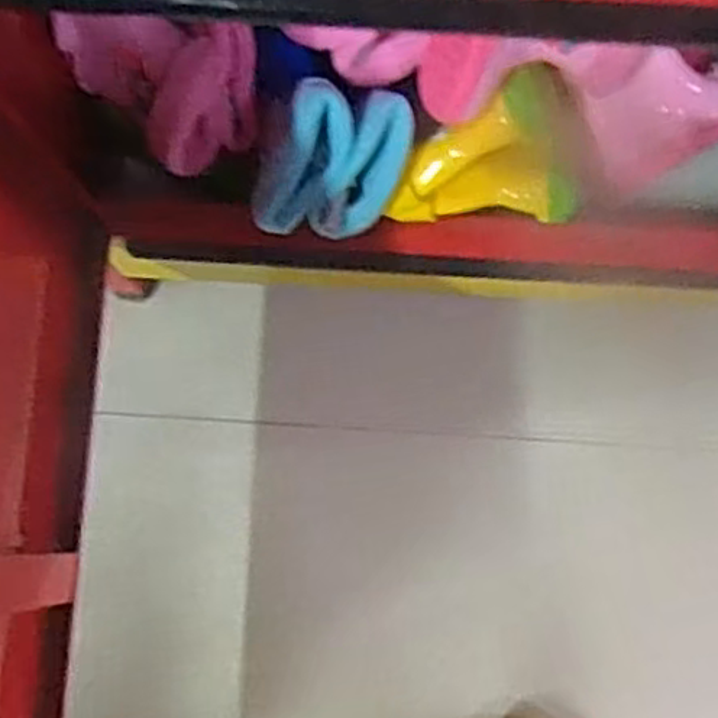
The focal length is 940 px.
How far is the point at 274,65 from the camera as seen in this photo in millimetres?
776

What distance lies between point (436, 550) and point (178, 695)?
288 millimetres

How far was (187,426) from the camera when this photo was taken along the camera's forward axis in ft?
3.249

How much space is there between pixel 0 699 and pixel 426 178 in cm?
51.9

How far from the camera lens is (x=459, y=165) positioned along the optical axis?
761 millimetres

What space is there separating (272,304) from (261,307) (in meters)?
0.016

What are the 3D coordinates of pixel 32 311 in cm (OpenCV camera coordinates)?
(-24.6, -3.6, 73.0)

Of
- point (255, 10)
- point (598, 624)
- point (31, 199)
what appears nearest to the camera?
point (255, 10)

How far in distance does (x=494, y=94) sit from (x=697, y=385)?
44.0 cm

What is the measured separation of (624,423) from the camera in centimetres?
99.4

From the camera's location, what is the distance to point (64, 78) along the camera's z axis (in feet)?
2.636

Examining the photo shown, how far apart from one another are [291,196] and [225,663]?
0.494 m

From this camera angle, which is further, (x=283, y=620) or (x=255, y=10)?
(x=283, y=620)

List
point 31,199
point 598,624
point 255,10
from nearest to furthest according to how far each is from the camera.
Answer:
point 255,10 < point 31,199 < point 598,624

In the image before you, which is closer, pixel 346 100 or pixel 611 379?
pixel 346 100

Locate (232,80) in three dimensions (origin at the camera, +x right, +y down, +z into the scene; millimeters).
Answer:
(-103, -228, 769)

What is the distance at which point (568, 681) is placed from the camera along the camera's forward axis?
3.169ft

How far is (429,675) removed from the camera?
980mm

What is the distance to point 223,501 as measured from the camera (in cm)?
99.1

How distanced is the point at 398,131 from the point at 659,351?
418 millimetres

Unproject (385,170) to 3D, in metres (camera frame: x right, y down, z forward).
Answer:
(0.022, -0.152, 0.755)

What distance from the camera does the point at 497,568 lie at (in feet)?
3.235

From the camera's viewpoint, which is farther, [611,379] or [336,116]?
[611,379]
